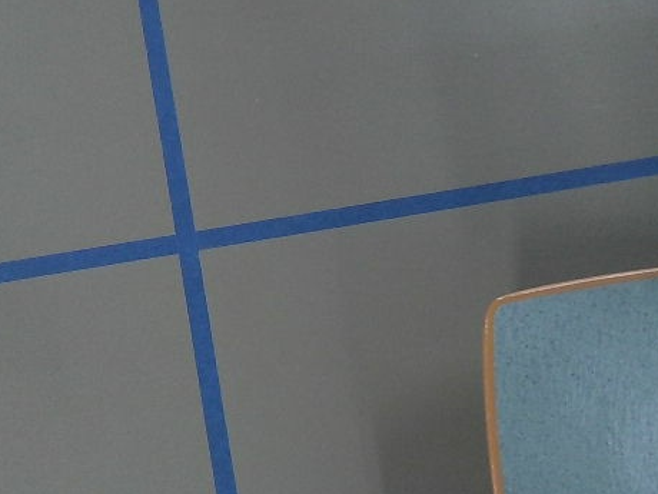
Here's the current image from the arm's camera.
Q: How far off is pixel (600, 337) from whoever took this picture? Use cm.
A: approx. 28.6 cm
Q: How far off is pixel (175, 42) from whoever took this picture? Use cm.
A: approx. 36.1 cm
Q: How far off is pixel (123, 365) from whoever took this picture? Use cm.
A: approx. 33.7 cm
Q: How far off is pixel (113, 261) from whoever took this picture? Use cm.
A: approx. 34.3 cm
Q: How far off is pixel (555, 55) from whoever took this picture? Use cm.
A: approx. 36.7 cm
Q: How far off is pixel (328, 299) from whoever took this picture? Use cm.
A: approx. 34.5 cm
